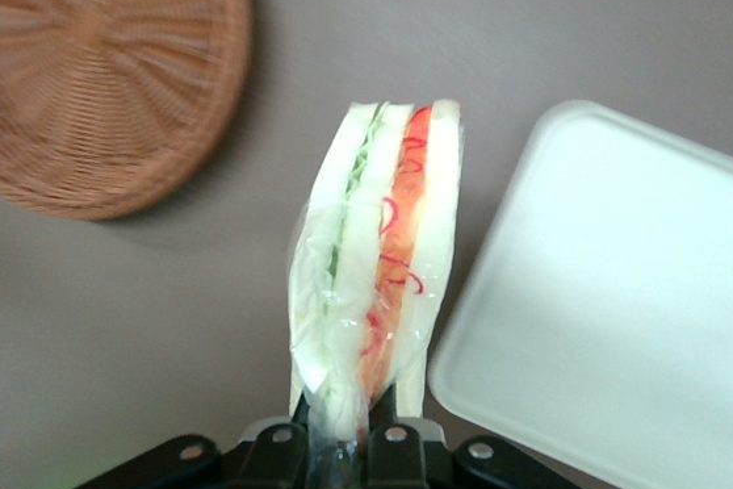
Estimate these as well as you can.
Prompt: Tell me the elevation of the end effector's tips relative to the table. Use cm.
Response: 25.4

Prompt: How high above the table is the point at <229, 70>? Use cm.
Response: 5.9

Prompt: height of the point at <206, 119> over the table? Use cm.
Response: 5.8

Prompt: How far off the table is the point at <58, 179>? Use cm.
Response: 3.2

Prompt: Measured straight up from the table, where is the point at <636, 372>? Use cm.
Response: 0.0

